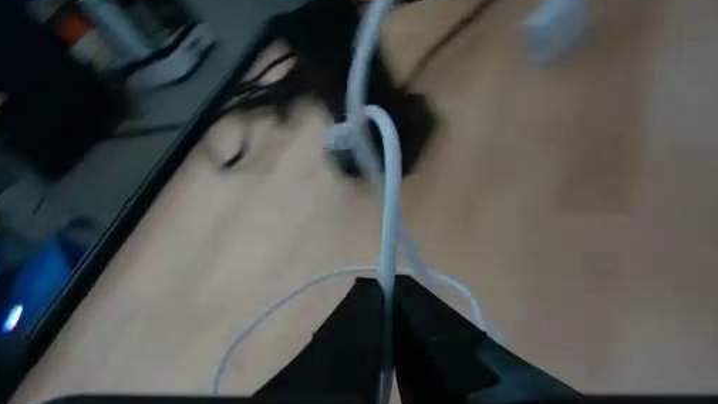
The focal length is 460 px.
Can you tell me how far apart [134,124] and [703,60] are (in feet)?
11.01

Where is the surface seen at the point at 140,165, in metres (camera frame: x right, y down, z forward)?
(-1.291, -0.212, 2.654)

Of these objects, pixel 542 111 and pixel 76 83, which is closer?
pixel 542 111

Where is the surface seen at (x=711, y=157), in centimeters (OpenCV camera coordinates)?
(20.1, -2.5, 27.1)

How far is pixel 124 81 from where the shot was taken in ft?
11.35

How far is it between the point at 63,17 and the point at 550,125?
3740 millimetres

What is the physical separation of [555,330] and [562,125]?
157 mm

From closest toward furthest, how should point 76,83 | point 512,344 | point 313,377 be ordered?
point 313,377 < point 512,344 < point 76,83

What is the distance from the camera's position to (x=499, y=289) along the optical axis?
0.28 metres

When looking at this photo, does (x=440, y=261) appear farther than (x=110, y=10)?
No

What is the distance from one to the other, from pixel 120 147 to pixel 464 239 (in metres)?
3.15

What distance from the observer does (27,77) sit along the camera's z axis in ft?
8.58

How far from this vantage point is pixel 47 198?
2537 millimetres

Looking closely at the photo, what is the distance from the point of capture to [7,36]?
2.52m

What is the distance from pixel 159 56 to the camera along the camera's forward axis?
3150 millimetres

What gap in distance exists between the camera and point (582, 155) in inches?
12.24

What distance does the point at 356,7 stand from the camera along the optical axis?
0.31 m

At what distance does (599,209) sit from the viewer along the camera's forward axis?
28.0 centimetres

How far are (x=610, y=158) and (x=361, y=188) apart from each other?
7.10 inches

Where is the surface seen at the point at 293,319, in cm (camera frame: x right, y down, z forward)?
(-4.7, 8.4, 32.6)

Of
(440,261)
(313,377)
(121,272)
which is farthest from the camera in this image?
(121,272)

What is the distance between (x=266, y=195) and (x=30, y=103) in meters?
2.95

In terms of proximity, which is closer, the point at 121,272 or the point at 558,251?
the point at 558,251
